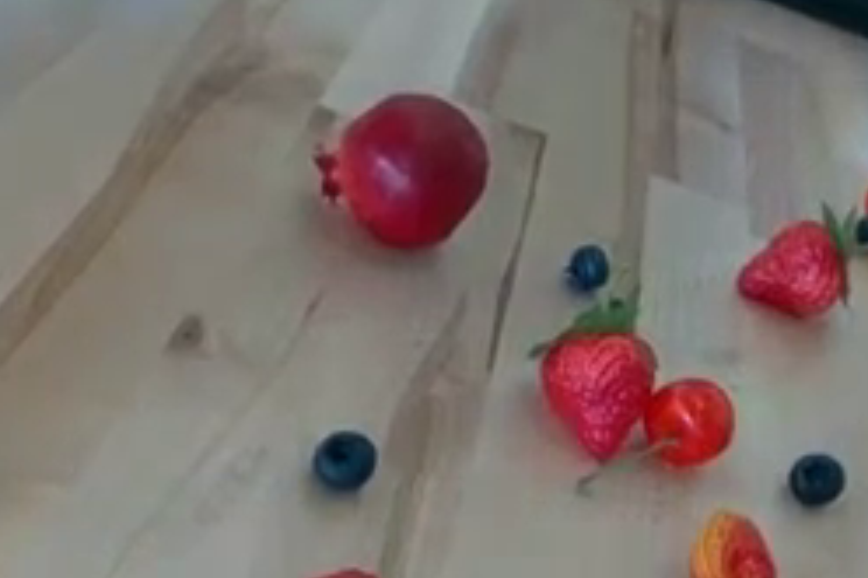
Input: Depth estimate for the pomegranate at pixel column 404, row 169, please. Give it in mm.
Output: 361 millimetres
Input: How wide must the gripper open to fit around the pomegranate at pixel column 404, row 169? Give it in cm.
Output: 4.9 centimetres
